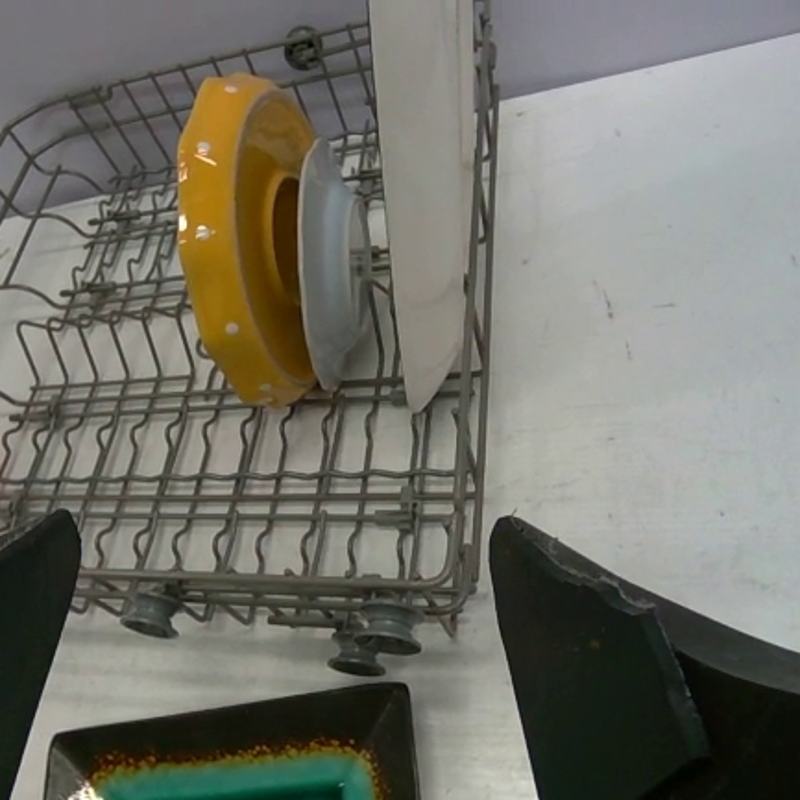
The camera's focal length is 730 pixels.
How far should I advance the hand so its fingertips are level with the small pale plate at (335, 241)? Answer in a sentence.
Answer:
Along the tool axis, the small pale plate at (335, 241) sits beyond the tool tip by 257 mm.
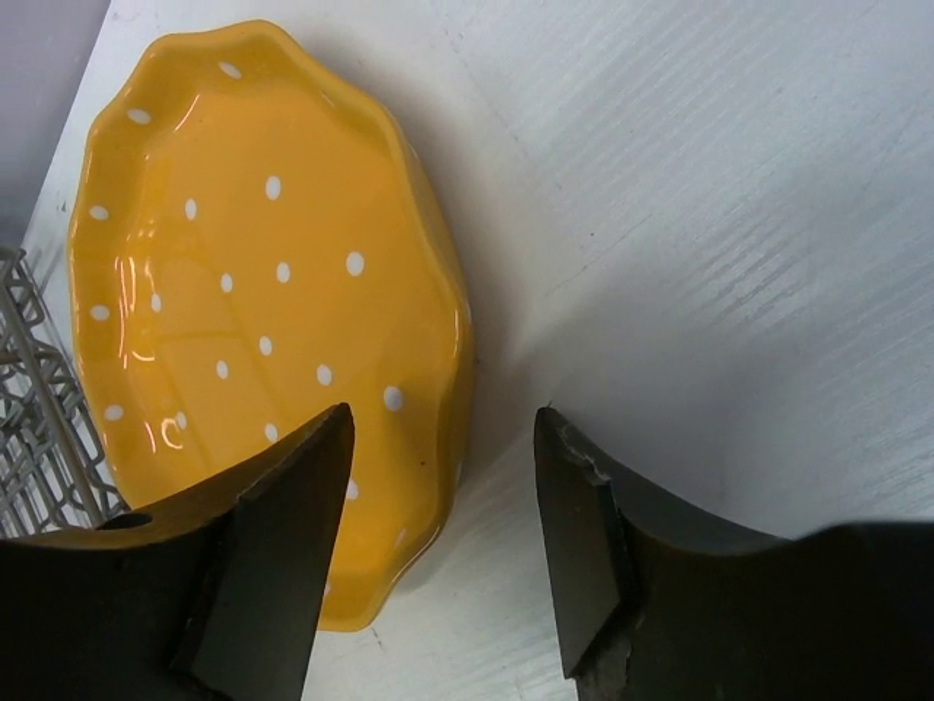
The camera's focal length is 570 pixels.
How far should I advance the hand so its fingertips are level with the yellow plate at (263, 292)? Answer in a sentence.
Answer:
Along the tool axis, the yellow plate at (263, 292) sits beyond the tool tip by 56 mm.
